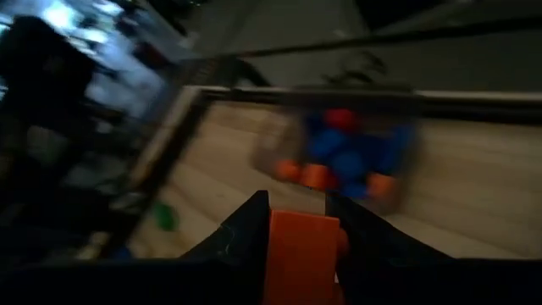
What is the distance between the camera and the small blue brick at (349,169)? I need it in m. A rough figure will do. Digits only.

0.33

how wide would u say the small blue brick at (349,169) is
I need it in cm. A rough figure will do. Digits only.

4

